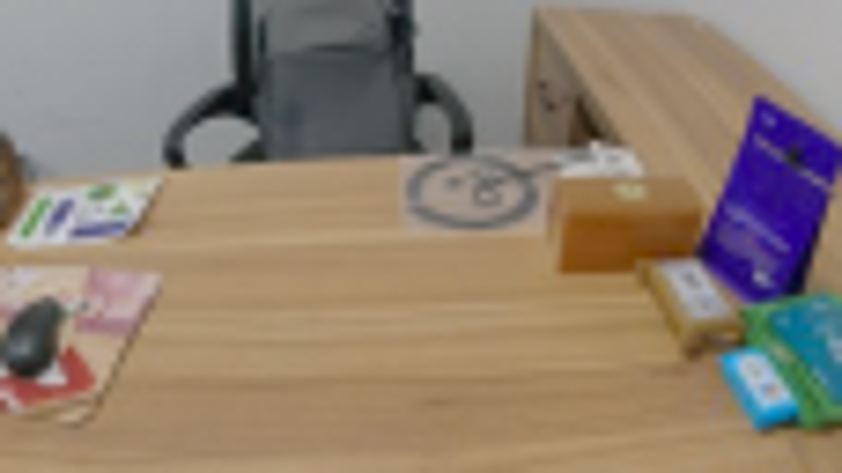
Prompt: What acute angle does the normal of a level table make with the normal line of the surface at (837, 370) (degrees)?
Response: 8

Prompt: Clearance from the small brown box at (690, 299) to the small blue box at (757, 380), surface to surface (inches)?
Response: 0.8

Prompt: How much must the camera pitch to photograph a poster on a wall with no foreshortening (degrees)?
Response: 36

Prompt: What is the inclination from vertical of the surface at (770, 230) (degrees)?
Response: 12

